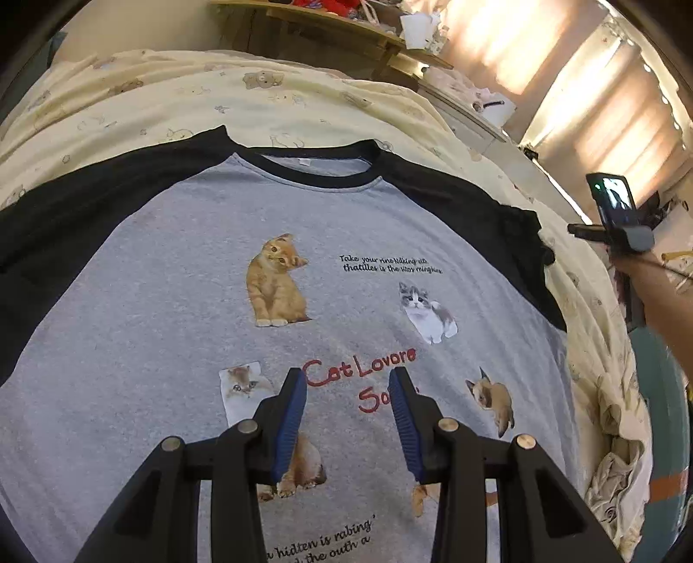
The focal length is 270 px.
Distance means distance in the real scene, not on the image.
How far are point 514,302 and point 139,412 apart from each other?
1.259ft

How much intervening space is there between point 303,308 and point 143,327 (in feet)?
0.355

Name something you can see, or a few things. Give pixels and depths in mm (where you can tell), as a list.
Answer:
- cream bedspread (173,95)
- wooden shelf (346,30)
- grey T-shirt (173,303): 143 mm

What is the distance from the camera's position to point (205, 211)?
18.5cm

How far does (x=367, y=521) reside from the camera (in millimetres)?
124

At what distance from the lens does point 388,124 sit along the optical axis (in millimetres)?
386

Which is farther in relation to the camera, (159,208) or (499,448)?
(159,208)

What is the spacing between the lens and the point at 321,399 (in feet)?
0.508

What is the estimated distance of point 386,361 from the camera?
185 mm

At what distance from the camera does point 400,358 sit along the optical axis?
19.1 cm

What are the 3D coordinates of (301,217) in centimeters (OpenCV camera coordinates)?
(-4.0, -7.6, 22.2)

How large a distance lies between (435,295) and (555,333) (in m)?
0.243

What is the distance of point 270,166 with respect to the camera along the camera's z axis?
0.787 feet

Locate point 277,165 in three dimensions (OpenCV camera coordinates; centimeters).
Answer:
(-7.2, -14.5, 24.5)

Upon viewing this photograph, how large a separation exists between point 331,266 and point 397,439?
0.137 meters

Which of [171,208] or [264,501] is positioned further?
[171,208]

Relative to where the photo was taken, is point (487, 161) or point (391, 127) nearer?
point (391, 127)

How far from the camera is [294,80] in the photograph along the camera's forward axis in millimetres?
338
